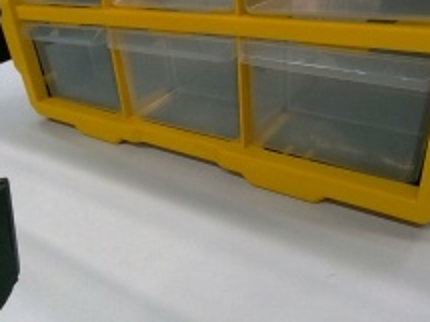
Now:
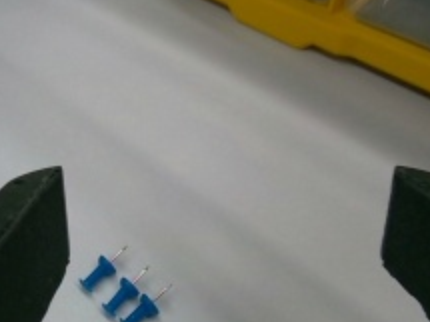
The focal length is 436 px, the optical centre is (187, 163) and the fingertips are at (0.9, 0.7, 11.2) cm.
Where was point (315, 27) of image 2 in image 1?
[118, 128]
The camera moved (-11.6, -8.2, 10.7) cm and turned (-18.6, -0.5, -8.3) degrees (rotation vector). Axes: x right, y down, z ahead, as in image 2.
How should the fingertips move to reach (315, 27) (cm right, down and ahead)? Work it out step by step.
Same point in image 1: (118, 128)
Lens distortion: small
Without the rotation = (118, 128) rotated by (18.6, 0.5, 8.3) degrees = (133, -34)
Parallax in x = 133 − 315 = -182 px
Pixels from centre = 133 − 187 = -54 px
Depth = (focal length × move right − pixels from centre × move ahead) ÷ parallax = (436 × (-11.6) − (-54) × 10.7) ÷ (-182) = (-5057.6 − (-577.8)) ÷ (-182) = -4479.8 ÷ (-182) = 24.6 cm
Right of the camera = (x − centre x) × depth ÷ focal length = (315 − 187) × 24.6 ÷ 436 = 7.2 cm
Down from the camera = (y − centre y) × depth ÷ focal length = (27 − 163) × 24.6 ÷ 436 = -7.7 cm
From the fingertips = (right, down, depth) − fingertips = (7.2, -7.7, 24.6) − (0.9, 0.7, 11.2) = (6.3, -8.4, 13.4) cm
Is that point where the fingertips would close? no
